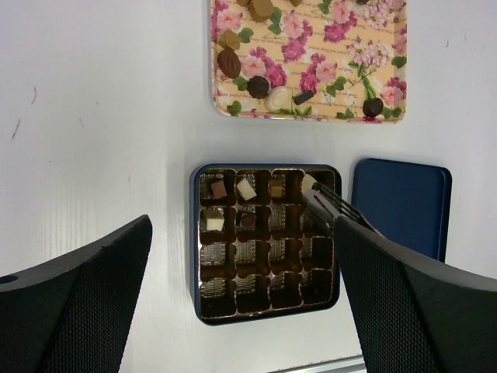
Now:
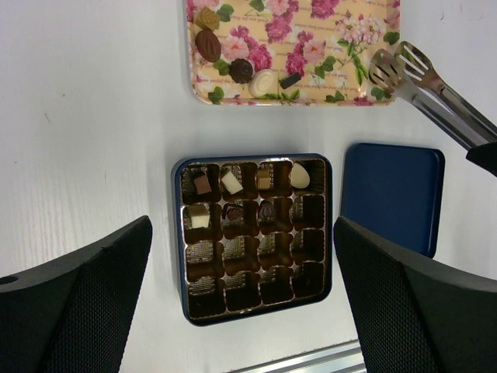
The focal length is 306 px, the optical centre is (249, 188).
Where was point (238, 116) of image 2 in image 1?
[253, 128]
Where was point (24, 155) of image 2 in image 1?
[58, 156]
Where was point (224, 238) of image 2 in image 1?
[237, 240]
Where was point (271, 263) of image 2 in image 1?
[281, 269]
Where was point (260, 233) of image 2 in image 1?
[271, 238]
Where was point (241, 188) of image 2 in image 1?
[254, 195]
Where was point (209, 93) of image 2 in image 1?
[228, 106]
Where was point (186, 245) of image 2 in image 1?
[201, 247]
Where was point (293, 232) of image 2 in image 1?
[302, 239]
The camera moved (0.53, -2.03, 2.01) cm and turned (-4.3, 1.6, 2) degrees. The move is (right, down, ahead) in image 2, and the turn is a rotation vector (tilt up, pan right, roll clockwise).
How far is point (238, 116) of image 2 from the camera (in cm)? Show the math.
Match in image 1: (253, 128)
Lens distortion: small
Without the rotation = (253, 128) rotated by (4.3, -1.6, -2) degrees = (242, 104)
Parallax in y = 104 - 116 = -12 px
Pixels from centre = 104 - 188 = -84 px
Depth = (focal length × move down - pixels from centre × move ahead) / parallax = (306 × (-2.03) - (-84) × 2.01) / (-12) = (-621.18 - (-168.84)) / (-12) = -452.34 / (-12) = 37.7 cm
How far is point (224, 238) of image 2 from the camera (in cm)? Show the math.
Match in image 1: (237, 240)
Lens distortion: small
Without the rotation = (237, 240) rotated by (4.3, -1.6, -2) degrees = (230, 217)
Parallax in y = 217 - 238 = -21 px
Pixels from centre = 217 - 188 = 29 px
Depth = (focal length × move down - pixels from centre × move ahead) / parallax = (306 × (-2.03) - 29 × 2.01) / (-21) = (-621.18 - 58.29) / (-21) = -679.47 / (-21) = 32.4 cm
